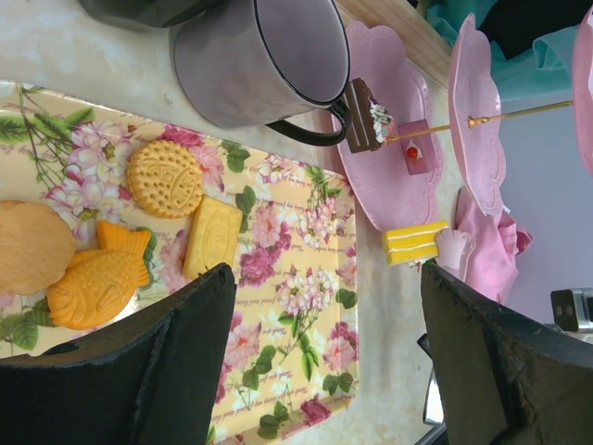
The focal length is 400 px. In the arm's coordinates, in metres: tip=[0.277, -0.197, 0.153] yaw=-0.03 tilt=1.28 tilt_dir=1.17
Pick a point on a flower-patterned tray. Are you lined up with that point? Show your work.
Flower-patterned tray: at (41, 146)
Going straight down, the gripper lands at: (145, 288)
Gap right in the picture ≈ -0.064 m
Gap up in the picture ≈ 0.067 m
Picture right, in the arm's axes = (cos(yaw), sin(yaw)) = (cos(-0.03), sin(-0.03)) = (1.000, -0.030)
Picture up, in the arm's axes = (-sin(yaw), cos(yaw)) = (0.030, 1.000)
Move = gap right × picture right + gap up × picture up = -0.064 × (1.000, -0.030) + 0.067 × (0.030, 1.000) = (-0.062, 0.069) m
Target = tip + move = (0.277, -0.197) + (-0.062, 0.069) = (0.215, -0.128) m
Distance to move = √((-0.062)² + 0.069²) = 0.093 m
Lined up (within 0.02 m)? 0.093 ≥ 0.02, so no
